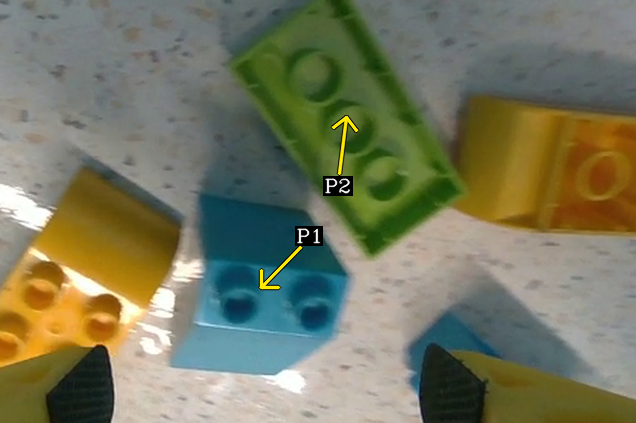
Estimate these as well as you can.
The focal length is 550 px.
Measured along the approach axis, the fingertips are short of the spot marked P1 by 2.3 cm.
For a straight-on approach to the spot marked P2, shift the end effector 1.9 cm to the right and 2.4 cm up.
